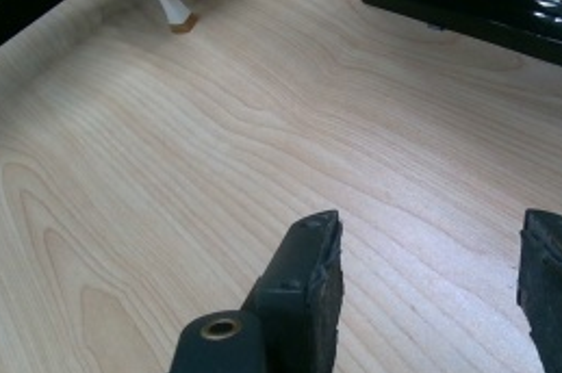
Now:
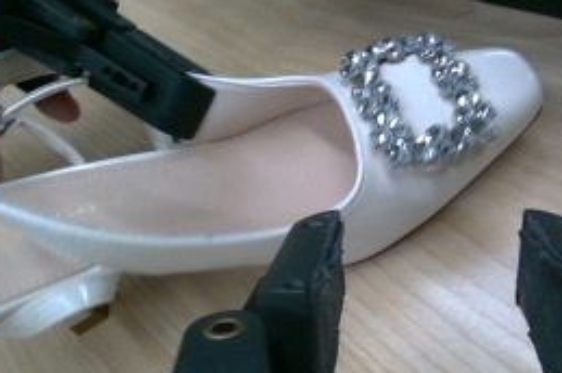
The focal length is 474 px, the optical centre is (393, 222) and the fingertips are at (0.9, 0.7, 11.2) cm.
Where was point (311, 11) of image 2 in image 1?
[354, 51]
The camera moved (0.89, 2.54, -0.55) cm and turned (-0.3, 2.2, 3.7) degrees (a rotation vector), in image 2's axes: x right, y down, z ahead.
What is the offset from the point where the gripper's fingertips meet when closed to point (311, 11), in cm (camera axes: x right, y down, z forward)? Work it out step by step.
Match in image 1: (354, 51)
Lens distortion: small
With the camera's turn undone = (354, 51) rotated by (0.3, -2.2, -3.7) degrees = (324, 51)
Shift in y = 51 − 11 = 40 px
Pixels from centre = 51 − 222 = -171 px
Depth = (focal length × move down − pixels from centre × move ahead) ÷ shift = (474 × 2.54 − (-171) × (-0.55)) ÷ 40 = (1203.96 − 94.05) ÷ 40 = 1109.91 ÷ 40 = 27.7 cm
Right of the camera ≈ -4.9 cm
Down from the camera ≈ -12.5 cm
Offset = (right, down, depth) − fingertips = (-4.9, -12.5, 27.7) − (0.9, 0.7, 11.2) = (-5.8, -13.2, 16.5) cm
Between the fingers? no
